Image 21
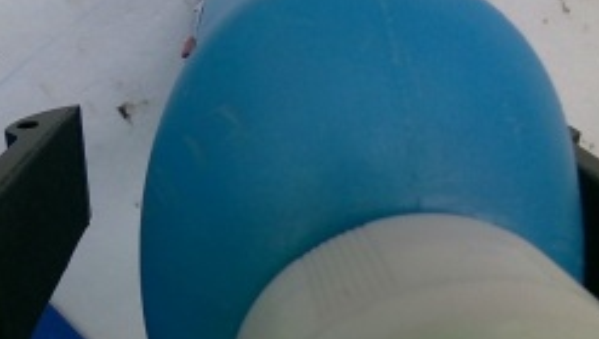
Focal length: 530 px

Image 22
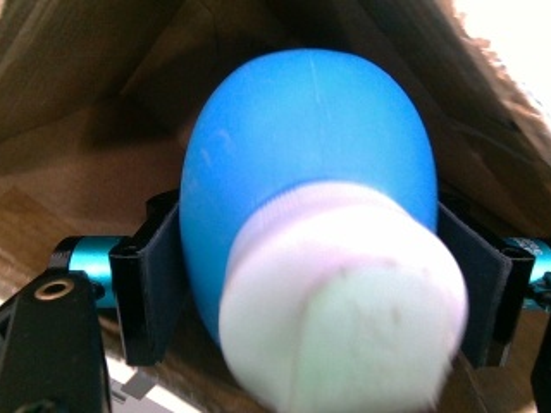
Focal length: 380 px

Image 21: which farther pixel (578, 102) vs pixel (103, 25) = pixel (578, 102)
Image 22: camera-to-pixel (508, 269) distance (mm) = 72
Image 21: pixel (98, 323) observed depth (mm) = 246
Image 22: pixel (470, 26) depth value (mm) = 64
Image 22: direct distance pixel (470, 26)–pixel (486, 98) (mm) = 18
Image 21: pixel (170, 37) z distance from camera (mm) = 204
